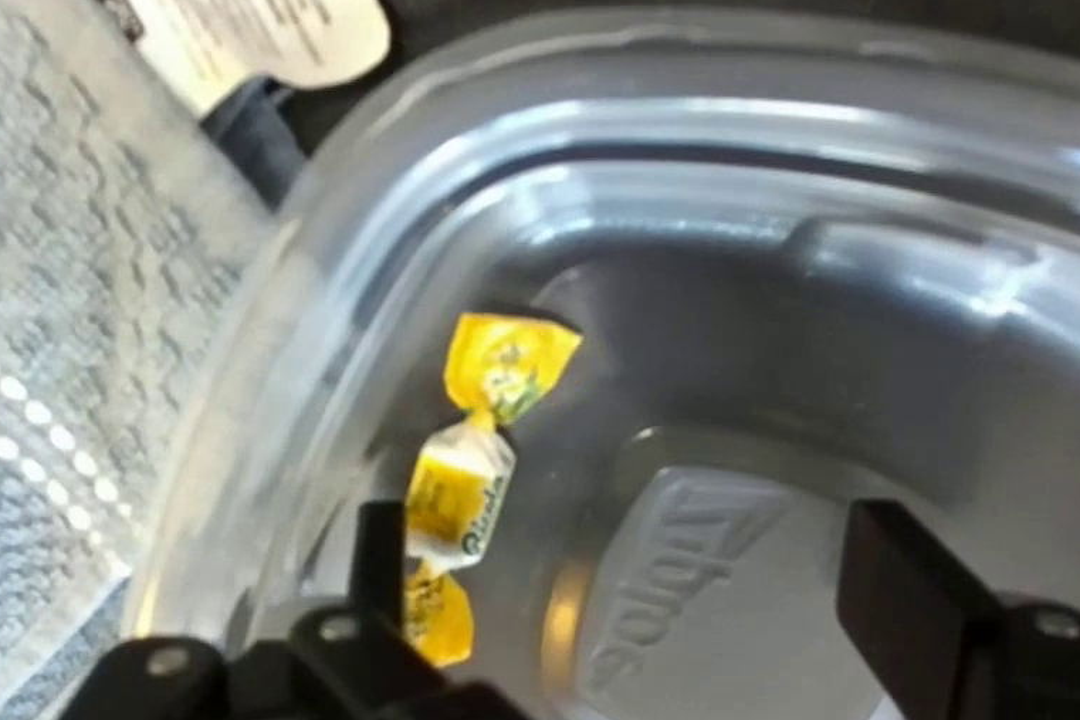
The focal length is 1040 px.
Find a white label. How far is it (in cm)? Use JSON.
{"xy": [246, 10], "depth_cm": 14.8}
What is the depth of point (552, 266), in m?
0.15
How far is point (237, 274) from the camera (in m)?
0.15
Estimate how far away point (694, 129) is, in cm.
13.5
